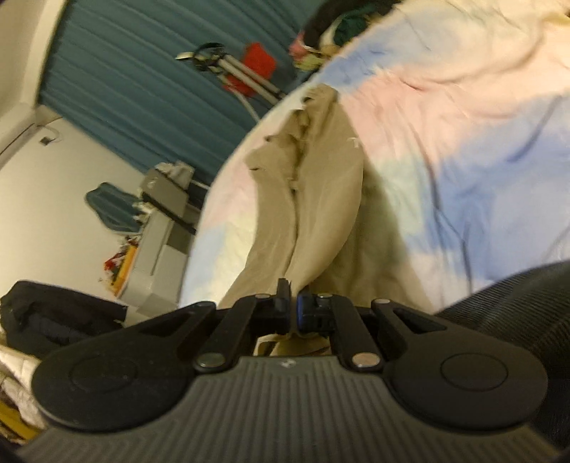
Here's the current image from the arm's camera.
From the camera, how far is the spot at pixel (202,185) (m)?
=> Roughly 2.205 m.
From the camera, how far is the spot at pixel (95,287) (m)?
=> Roughly 1.449 m.
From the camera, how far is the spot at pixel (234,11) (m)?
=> Roughly 1.237 m.
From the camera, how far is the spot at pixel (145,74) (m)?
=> Roughly 1.517 m.
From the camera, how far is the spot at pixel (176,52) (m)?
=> Roughly 1.426 m.
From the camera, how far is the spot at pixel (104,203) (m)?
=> Roughly 1.794 m.
